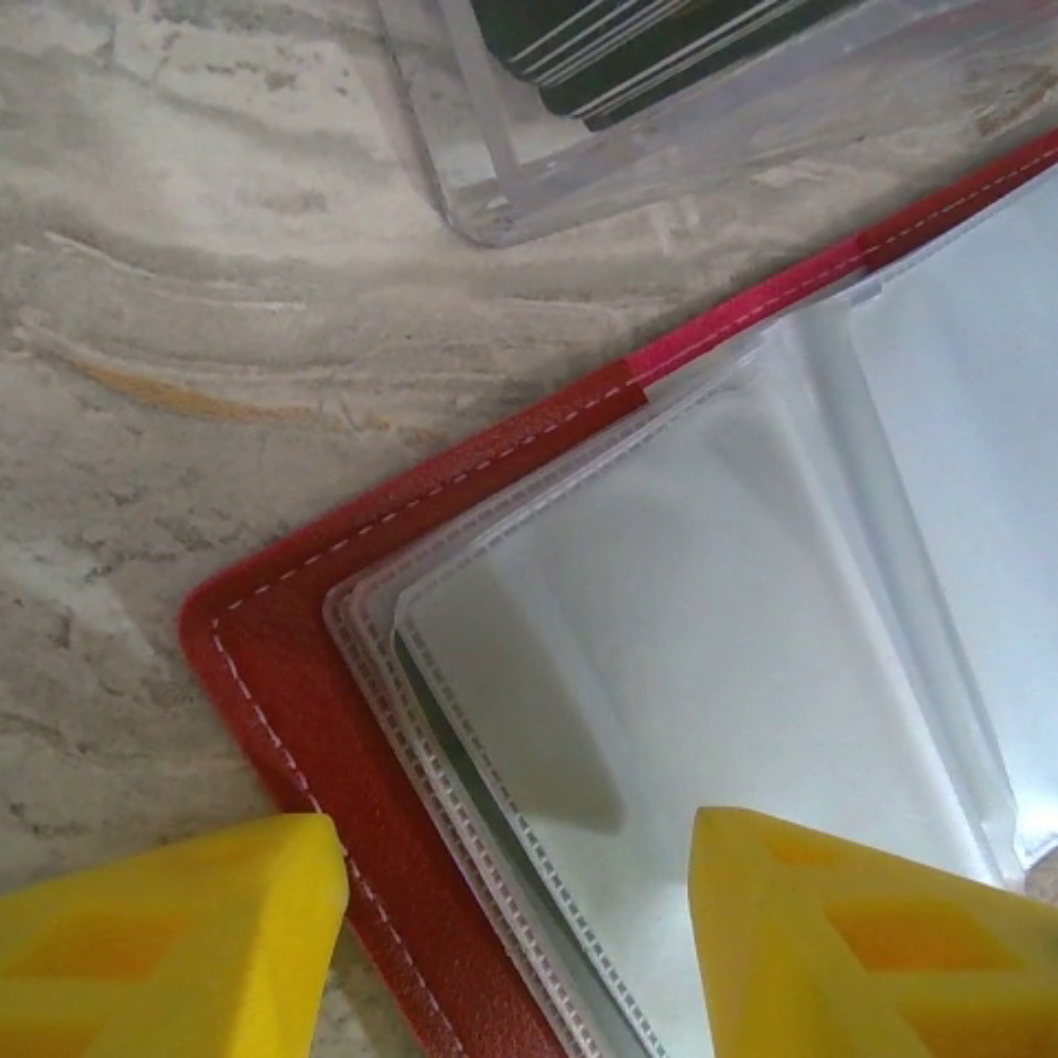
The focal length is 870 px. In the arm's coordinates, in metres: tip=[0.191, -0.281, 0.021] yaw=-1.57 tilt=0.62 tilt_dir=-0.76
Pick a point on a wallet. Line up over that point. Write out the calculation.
Wallet: pixel (311, 704)
Where the gripper would land: (487, 840)
Error right in the image ≈ -0.019 m
Error up in the image ≈ 0.017 m
Image right, in the arm's axes = (cos(yaw), sin(yaw)) = (cos(-1.57), sin(-1.57)) = (0.001, -1.000)
Image up, in the arm's axes = (-sin(yaw), cos(yaw)) = (1.000, 0.001)
Move = error right * image right + error up * image up = -0.019 * (0.001, -1.000) + 0.017 * (1.000, 0.001) = (0.017, 0.019) m
Goal = tip + move = (0.191, -0.281) + (0.017, 0.019) = (0.208, -0.262) m
Distance to move = sqrt(0.017^2 + 0.019^2) = 0.025 m
Lined up to begin with (within 0.02 m)? 0.025 >= 0.02, so no
